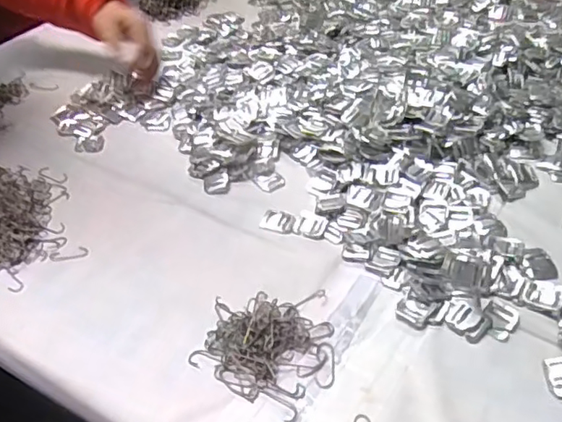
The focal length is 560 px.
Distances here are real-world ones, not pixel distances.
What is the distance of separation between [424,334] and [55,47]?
806mm

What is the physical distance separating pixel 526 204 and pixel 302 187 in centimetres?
25.2

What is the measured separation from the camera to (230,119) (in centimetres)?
74.6

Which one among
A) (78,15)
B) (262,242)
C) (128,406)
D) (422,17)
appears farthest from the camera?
(422,17)

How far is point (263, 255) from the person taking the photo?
59.0 centimetres

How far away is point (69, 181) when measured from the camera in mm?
710

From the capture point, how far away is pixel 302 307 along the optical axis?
1.757ft

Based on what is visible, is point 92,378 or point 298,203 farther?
point 298,203

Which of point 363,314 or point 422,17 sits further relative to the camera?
point 422,17

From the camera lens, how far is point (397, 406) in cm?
46.0

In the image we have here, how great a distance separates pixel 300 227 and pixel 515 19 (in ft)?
2.033

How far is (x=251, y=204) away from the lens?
660mm

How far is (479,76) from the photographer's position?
760 mm

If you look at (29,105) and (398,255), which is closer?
(398,255)

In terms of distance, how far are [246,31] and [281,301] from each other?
0.612 metres

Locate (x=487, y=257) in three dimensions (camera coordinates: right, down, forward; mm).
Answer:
(205, 46, 558)

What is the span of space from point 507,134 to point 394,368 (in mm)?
366

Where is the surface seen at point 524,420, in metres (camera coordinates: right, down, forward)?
(0.194, 0.166, 0.445)

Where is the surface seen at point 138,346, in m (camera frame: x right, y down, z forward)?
(-0.129, 0.123, 0.507)

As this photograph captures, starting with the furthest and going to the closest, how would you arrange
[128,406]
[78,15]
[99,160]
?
[78,15]
[99,160]
[128,406]

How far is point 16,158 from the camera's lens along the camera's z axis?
75.4 cm

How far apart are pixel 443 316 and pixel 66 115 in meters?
0.601

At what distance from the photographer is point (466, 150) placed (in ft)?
2.205
